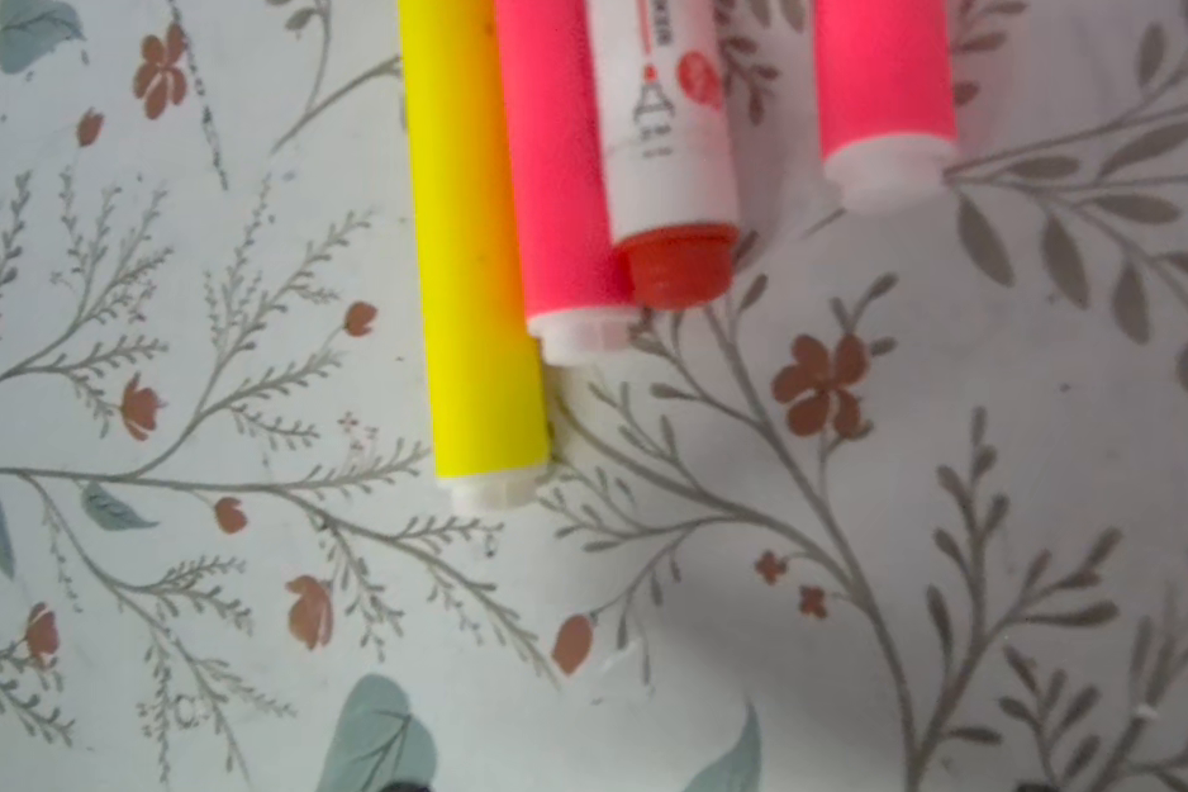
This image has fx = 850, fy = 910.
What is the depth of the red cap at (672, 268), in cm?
10.5
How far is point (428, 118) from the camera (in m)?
0.119
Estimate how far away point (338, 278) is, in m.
0.143
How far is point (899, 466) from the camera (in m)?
0.104
